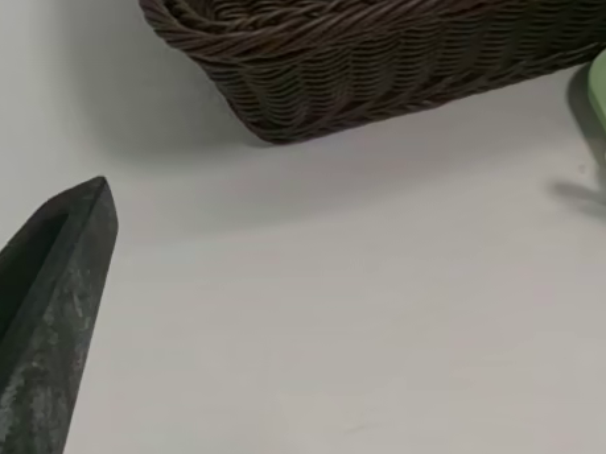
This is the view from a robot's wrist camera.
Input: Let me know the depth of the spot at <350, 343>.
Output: Estimated at 35.2 cm.
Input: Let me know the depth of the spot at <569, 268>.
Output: Estimated at 36.3 cm.
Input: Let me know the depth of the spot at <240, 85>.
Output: Estimated at 37.8 cm.
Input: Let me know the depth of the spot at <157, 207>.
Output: Estimated at 40.9 cm.
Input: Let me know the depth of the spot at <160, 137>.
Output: Estimated at 43.7 cm.
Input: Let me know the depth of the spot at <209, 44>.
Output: Estimated at 32.9 cm.
